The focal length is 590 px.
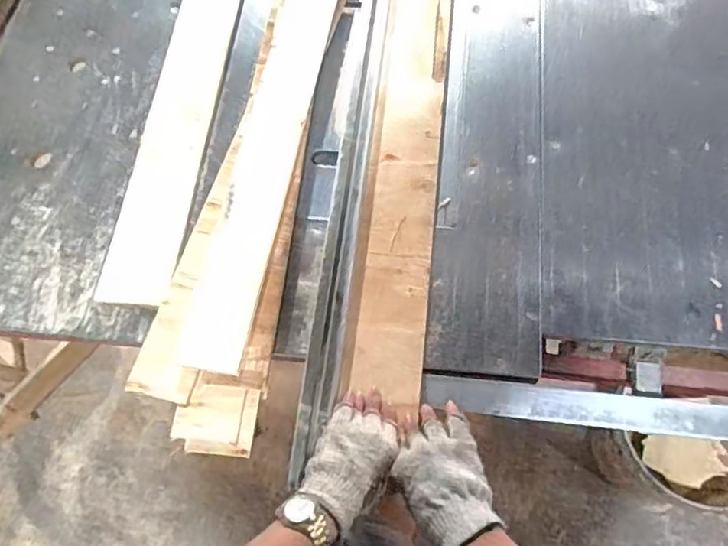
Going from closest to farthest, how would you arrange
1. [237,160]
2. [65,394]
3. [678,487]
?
[237,160] < [678,487] < [65,394]

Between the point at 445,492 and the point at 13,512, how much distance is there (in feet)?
3.973

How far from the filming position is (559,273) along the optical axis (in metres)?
0.734

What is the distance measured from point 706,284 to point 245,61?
0.713 metres

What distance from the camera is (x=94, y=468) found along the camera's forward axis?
4.503 feet

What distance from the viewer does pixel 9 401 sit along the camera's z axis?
1321 mm

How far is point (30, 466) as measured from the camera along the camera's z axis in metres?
1.387

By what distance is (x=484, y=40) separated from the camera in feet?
2.845

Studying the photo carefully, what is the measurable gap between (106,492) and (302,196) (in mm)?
942

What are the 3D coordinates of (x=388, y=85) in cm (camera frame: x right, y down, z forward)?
(3.6, -27.0, 83.4)

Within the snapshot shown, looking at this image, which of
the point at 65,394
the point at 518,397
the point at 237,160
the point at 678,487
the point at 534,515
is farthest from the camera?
the point at 65,394

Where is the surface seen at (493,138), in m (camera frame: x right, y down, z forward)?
(0.182, -0.189, 0.810)

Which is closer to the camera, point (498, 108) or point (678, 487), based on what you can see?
point (498, 108)

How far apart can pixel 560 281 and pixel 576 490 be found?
73.3 cm

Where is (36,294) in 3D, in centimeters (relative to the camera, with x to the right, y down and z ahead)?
(-42.0, 2.7, 78.6)

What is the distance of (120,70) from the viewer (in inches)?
35.01

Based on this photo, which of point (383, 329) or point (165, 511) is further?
point (165, 511)

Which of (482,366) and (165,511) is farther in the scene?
(165,511)

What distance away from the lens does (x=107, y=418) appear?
1.395 m

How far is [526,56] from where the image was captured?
855 mm

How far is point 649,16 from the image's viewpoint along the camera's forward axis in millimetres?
863

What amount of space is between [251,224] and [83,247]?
23.9cm

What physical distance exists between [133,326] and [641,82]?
0.777 m
